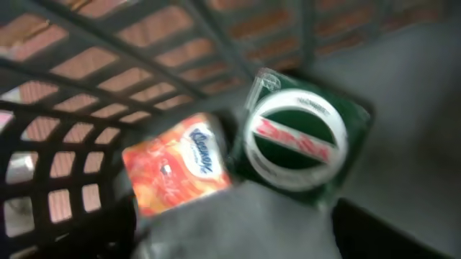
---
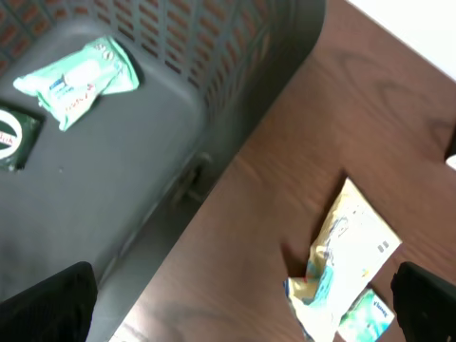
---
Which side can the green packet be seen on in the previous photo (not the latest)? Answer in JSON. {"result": "right"}
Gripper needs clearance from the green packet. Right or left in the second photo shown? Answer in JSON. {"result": "right"}
